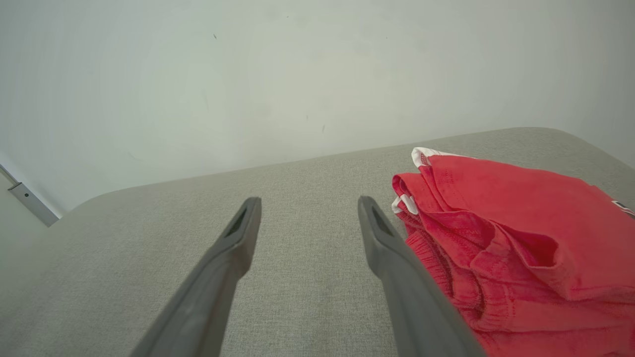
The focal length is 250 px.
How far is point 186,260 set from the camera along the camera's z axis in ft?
0.951

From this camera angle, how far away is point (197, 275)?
0.067 meters

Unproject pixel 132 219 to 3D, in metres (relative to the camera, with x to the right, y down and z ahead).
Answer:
(-0.307, 0.069, 0.401)

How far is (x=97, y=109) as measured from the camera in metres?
0.622

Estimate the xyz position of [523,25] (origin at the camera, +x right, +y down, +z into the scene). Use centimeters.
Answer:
(37.7, -28.0, 42.5)

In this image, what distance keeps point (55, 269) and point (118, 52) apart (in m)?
0.466

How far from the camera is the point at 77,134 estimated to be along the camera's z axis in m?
0.672

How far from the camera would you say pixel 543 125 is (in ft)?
1.688

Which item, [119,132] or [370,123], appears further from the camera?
[119,132]

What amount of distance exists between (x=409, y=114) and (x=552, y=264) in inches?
17.93

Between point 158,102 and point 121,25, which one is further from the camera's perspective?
point 158,102

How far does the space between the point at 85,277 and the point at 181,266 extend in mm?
153

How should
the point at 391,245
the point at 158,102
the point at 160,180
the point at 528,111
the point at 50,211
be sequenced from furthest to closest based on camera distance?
the point at 50,211 → the point at 160,180 → the point at 158,102 → the point at 528,111 → the point at 391,245

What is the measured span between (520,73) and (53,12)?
3.261 feet

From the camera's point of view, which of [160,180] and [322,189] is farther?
[160,180]

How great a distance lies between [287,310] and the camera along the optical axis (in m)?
0.216

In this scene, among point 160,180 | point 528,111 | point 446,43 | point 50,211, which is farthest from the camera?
point 50,211

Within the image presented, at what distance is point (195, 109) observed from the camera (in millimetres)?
590

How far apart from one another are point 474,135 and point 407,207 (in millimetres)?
298

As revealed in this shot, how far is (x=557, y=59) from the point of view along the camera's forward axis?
0.444 meters

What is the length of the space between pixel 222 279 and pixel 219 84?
57.1 centimetres

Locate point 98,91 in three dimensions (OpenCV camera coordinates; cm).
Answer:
(-54.9, -21.7, 59.3)

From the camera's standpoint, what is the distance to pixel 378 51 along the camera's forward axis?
479 mm
